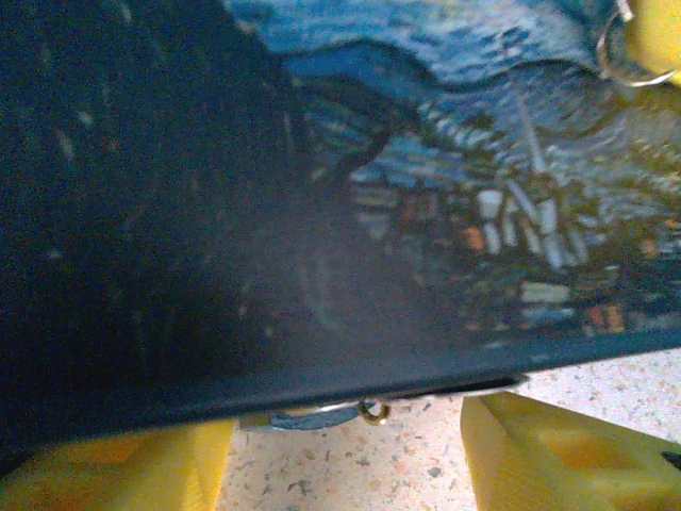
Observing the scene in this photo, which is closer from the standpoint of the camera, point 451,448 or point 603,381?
point 451,448

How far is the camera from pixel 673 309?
0.06 m

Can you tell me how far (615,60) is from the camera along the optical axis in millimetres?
74

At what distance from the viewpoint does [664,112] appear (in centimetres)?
7.8

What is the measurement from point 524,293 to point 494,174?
15mm

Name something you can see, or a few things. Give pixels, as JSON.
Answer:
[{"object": "wire ring", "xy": [637, 82]}]

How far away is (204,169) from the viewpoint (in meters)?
0.04

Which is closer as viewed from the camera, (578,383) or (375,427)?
(375,427)

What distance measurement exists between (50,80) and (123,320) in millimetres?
20

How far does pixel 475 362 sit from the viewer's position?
4.2 centimetres

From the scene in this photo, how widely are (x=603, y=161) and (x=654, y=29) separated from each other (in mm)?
23

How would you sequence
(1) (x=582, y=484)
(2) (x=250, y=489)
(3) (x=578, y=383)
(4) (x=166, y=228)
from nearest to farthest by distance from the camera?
(4) (x=166, y=228) < (1) (x=582, y=484) < (2) (x=250, y=489) < (3) (x=578, y=383)

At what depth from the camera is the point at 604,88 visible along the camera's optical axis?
0.232 feet

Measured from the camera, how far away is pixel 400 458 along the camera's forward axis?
115 millimetres

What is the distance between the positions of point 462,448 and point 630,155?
0.09 m

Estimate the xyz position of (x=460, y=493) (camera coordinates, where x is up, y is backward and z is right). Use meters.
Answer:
(-0.069, -0.120, 0.035)

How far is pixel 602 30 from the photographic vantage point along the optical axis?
0.251ft

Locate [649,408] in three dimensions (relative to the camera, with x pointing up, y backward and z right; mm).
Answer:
(-63, -168, 127)
